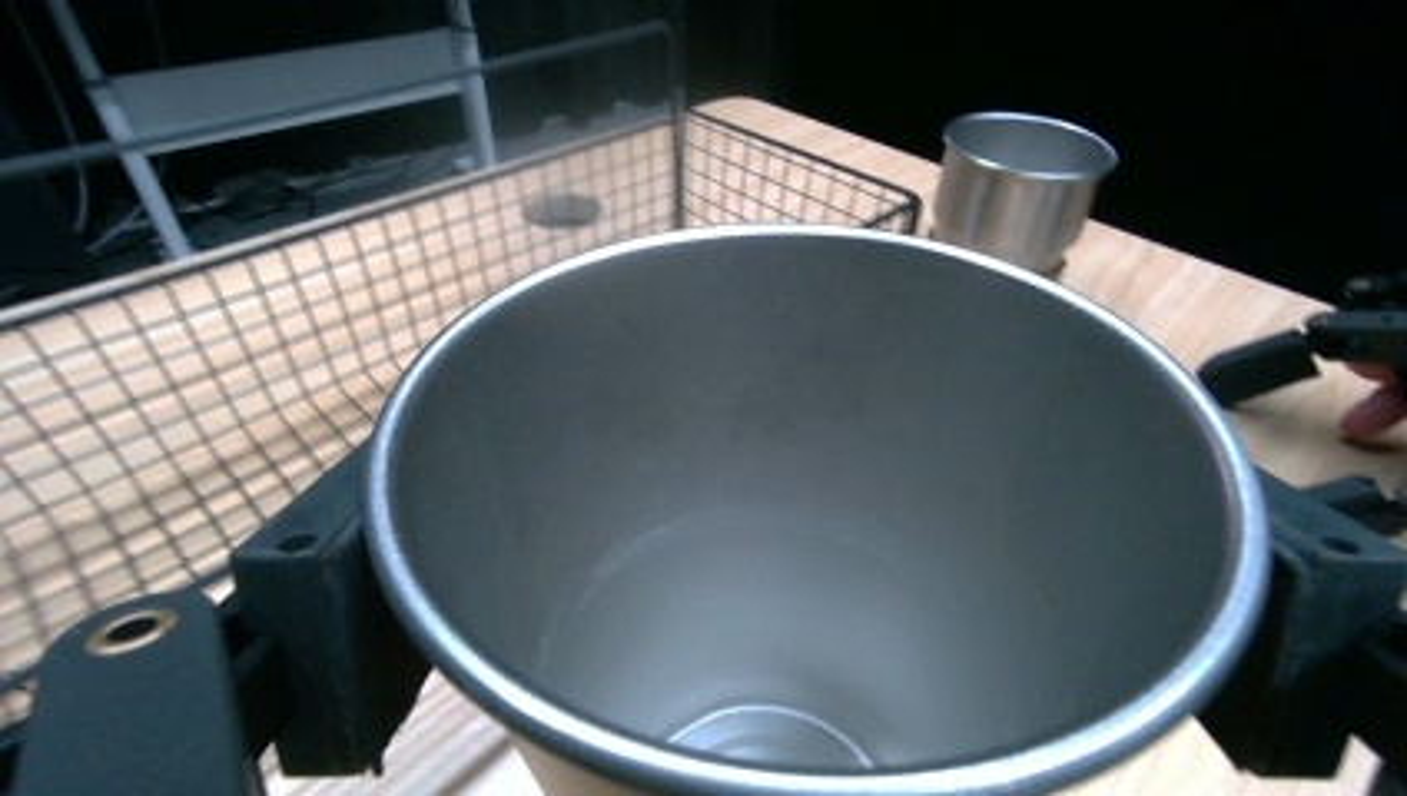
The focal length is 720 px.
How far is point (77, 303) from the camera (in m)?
0.23
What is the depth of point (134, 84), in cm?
137.1
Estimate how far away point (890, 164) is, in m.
0.53
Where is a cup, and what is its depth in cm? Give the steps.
Position in the image: (1033, 203)
Opposite edges: (944, 162), (1085, 209)
Apparent size = sqrt((1085 - 944)^2 + (209 - 162)^2) = 149 px
Actual size ≈ 6.7 cm
Depth = focal length * actual size / apparent size = 720 * 6.7 / 149 = 32.4 cm
